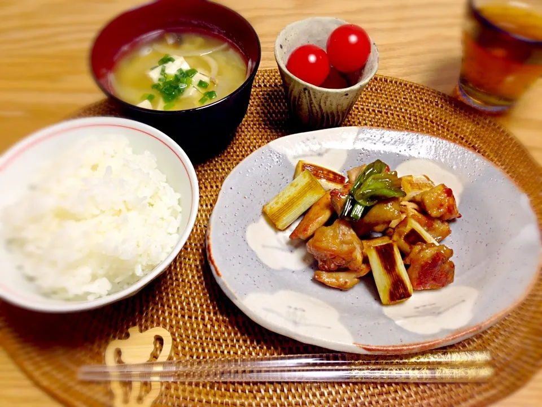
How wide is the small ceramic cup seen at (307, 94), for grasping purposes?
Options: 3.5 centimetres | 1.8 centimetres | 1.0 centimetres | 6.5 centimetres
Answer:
6.5 centimetres
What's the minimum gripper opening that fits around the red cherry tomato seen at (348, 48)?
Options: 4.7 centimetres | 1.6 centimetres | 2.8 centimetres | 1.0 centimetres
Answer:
2.8 centimetres
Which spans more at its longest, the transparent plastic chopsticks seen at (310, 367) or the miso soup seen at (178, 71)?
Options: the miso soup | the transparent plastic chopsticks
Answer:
the transparent plastic chopsticks
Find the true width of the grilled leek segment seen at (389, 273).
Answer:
1.8 centimetres
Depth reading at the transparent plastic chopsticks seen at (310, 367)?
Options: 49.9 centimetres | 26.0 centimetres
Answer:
26.0 centimetres
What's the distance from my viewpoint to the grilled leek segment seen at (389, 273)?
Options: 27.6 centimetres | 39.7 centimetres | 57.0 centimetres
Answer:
27.6 centimetres
